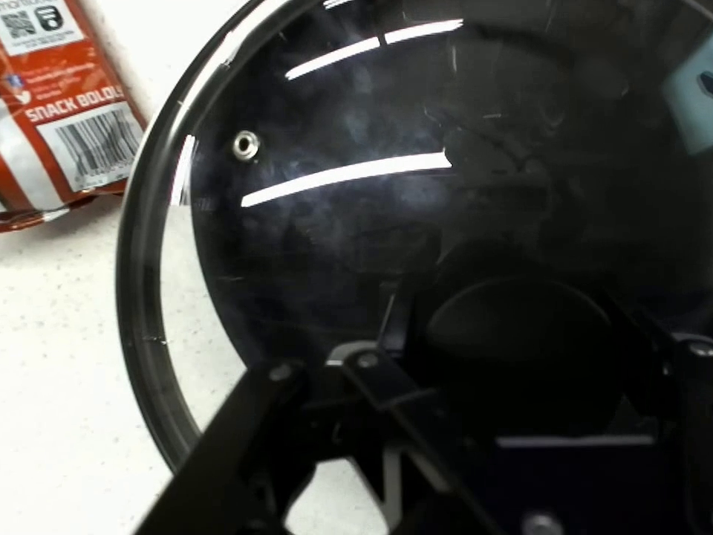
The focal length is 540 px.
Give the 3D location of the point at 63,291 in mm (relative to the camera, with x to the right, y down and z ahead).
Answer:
(-163, 13, 322)

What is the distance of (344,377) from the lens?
0.12 metres

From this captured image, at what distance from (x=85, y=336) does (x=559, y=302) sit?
28.1 centimetres

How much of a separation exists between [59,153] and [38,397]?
0.544ft

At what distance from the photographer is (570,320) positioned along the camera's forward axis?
0.469 feet

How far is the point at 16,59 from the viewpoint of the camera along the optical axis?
0.25 meters

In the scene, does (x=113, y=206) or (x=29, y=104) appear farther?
(x=113, y=206)

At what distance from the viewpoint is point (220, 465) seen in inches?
3.62

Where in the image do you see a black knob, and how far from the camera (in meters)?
[514,328], 0.144 meters

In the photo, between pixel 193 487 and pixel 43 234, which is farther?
pixel 43 234

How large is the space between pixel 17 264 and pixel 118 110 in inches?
4.51

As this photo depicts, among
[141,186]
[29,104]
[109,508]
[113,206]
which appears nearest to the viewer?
[141,186]

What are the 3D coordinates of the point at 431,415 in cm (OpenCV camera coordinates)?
(1.3, 2.5, 9.3)

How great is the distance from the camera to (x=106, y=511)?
0.36 metres

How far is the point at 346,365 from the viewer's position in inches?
4.71

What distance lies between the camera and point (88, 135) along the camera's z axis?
0.26m

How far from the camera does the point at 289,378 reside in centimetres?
11.6

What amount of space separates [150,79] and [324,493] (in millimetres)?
258
